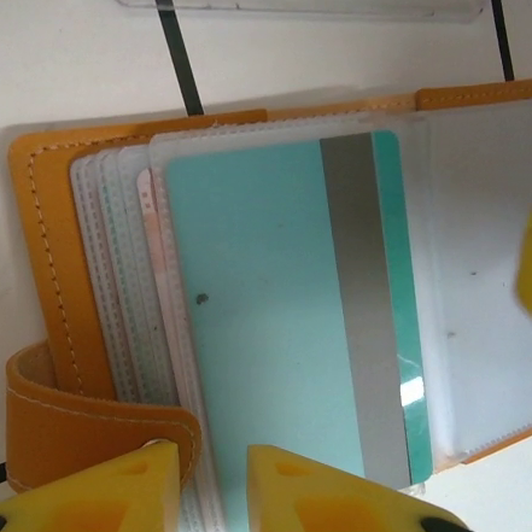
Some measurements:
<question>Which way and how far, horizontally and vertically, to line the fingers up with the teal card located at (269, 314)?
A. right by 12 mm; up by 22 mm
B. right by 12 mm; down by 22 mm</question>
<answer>A</answer>
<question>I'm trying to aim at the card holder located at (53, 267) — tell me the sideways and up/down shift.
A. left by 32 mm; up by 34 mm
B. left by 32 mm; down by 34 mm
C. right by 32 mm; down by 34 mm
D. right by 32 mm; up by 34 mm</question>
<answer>A</answer>
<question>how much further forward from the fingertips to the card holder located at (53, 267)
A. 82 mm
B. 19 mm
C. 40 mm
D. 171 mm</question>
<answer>B</answer>
